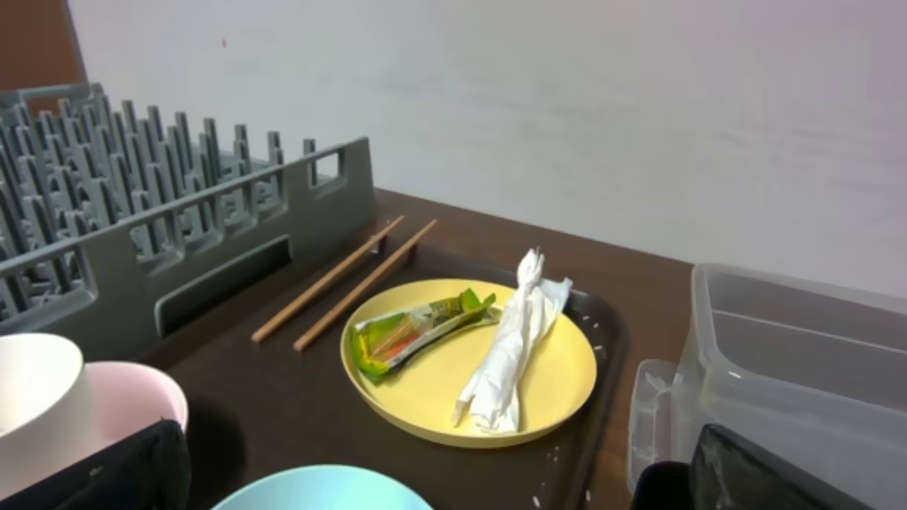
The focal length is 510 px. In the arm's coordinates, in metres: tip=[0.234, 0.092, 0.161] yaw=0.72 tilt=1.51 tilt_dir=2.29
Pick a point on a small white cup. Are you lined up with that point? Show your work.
Small white cup: pixel (16, 432)
Where the gripper would land if it went straight down: below the picture
Offset right in the picture ≈ -0.162 m
Offset up in the picture ≈ 0.078 m
Picture right, in the arm's axes = (cos(yaw), sin(yaw)) = (cos(0.72), sin(0.72)) = (0.752, 0.659)
Picture up, in the arm's axes = (-sin(yaw), cos(yaw)) = (-0.659, 0.752)
Move = offset right × picture right + offset up × picture up = -0.162 × (0.752, 0.659) + 0.078 × (-0.659, 0.752) = (-0.173, -0.048) m
New position = tip + move = (0.234, 0.092) + (-0.173, -0.048) = (0.061, 0.044) m
Length of the move = √((-0.173)² + (-0.048)²) = 0.180 m
Lined up (within 0.02 m)? 0.180 ≥ 0.02, so no
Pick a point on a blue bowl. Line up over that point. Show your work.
Blue bowl: pixel (328, 504)
Where the gripper would land if it went straight down: below the picture
Offset right in the picture ≈ -0.047 m
Offset up in the picture ≈ 0.094 m
Picture right, in the arm's axes = (cos(yaw), sin(yaw)) = (cos(0.72), sin(0.72)) = (0.752, 0.659)
Picture up, in the arm's axes = (-sin(yaw), cos(yaw)) = (-0.659, 0.752)
Move = offset right × picture right + offset up × picture up = -0.047 × (0.752, 0.659) + 0.094 × (-0.659, 0.752) = (-0.097, 0.040) m
New position = tip + move = (0.234, 0.092) + (-0.097, 0.040) = (0.137, 0.132) m
Length of the move = √((-0.097)² + 0.040²) = 0.105 m
Lined up already (within 0.02 m)? 0.105 ≥ 0.02, so no
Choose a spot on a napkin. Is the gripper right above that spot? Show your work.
Napkin: pixel (534, 307)
Where the gripper would land if it went straight down: below the picture
Offset right in the picture ≈ 0.082 m
Offset up in the picture ≈ 0.285 m
Picture right, in the arm's axes = (cos(yaw), sin(yaw)) = (cos(0.72), sin(0.72)) = (0.752, 0.659)
Picture up, in the arm's axes = (-sin(yaw), cos(yaw)) = (-0.659, 0.752)
Move = offset right × picture right + offset up × picture up = 0.082 × (0.752, 0.659) + 0.285 × (-0.659, 0.752) = (-0.126, 0.268) m
New position = tip + move = (0.234, 0.092) + (-0.126, 0.268) = (0.108, 0.360) m
Length of the move = √((-0.126)² + 0.268²) = 0.296 m
Lined up (within 0.02 m)? 0.296 ≥ 0.02, so no
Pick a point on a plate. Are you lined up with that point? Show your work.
Plate: pixel (414, 395)
Where the gripper would land if it went straight down: below the picture
Offset right in the picture ≈ -0.010 m
Offset up in the picture ≈ 0.203 m
Picture right, in the arm's axes = (cos(yaw), sin(yaw)) = (cos(0.72), sin(0.72)) = (0.752, 0.659)
Picture up, in the arm's axes = (-sin(yaw), cos(yaw)) = (-0.659, 0.752)
Move = offset right × picture right + offset up × picture up = -0.010 × (0.752, 0.659) + 0.203 × (-0.659, 0.752) = (-0.141, 0.146) m
New position = tip + move = (0.234, 0.092) + (-0.141, 0.146) = (0.093, 0.238) m
Length of the move = √((-0.141)² + 0.146²) = 0.203 m
Lined up (within 0.02 m)? 0.203 ≥ 0.02, so no
